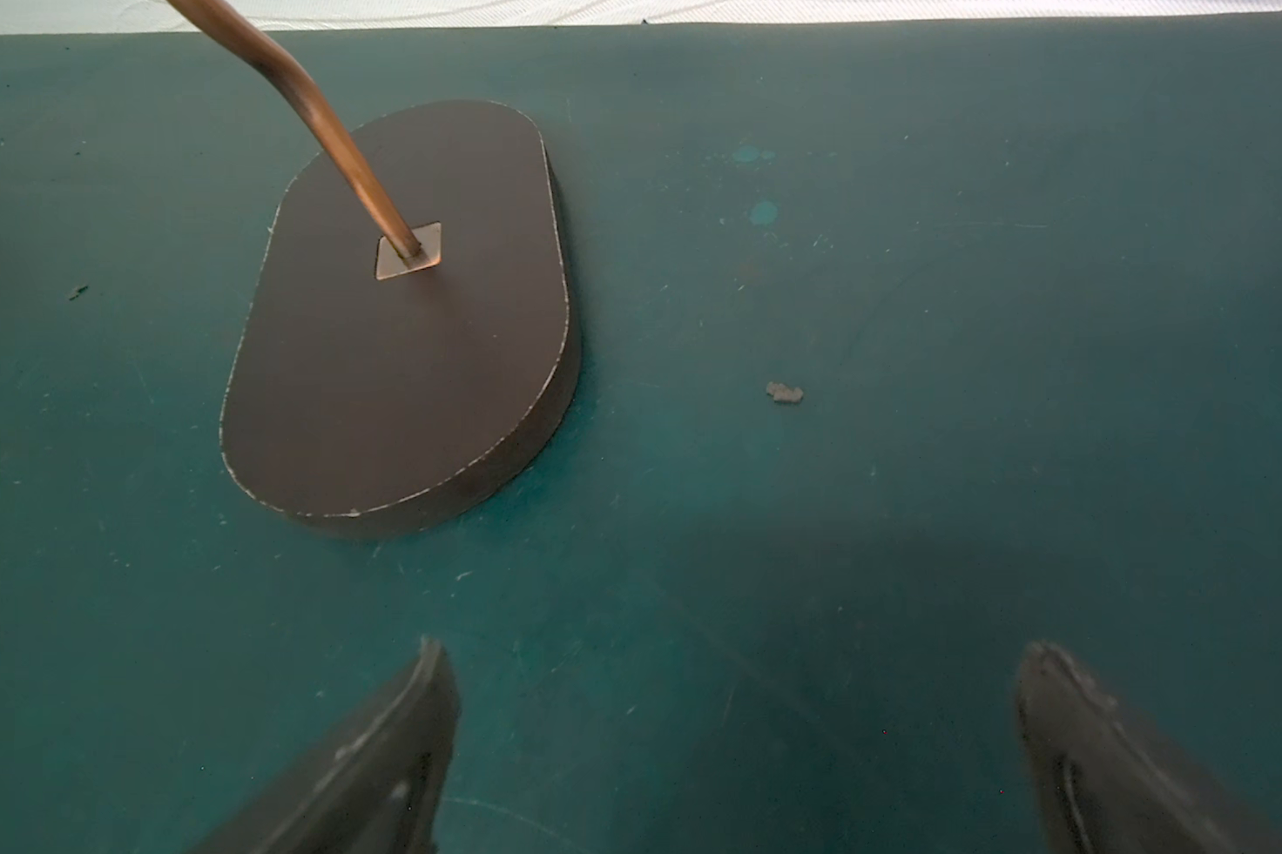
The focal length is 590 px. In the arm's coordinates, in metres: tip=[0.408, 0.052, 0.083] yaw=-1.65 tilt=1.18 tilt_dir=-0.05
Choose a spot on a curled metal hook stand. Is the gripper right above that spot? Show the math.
Curled metal hook stand: at (399, 324)
Going straight down, the gripper lands at: (744, 769)
Offset right in the picture: about -0.130 m
Offset up in the picture: about 0.130 m
Picture right, in the arm's axes = (cos(yaw), sin(yaw)) = (cos(-1.65), sin(-1.65)) = (-0.079, -0.997)
Picture up, in the arm's axes = (-sin(yaw), cos(yaw)) = (0.997, -0.079)
Move = offset right * picture right + offset up * picture up = -0.130 * (-0.079, -0.997) + 0.130 * (0.997, -0.079) = (0.140, 0.119) m
Goal = tip + move = (0.408, 0.052) + (0.140, 0.119) = (0.548, 0.171) m
Length of the move = sqrt(0.140^2 + 0.119^2) = 0.184 m
Lined up (within 0.02 m)? 0.184 >= 0.02, so no
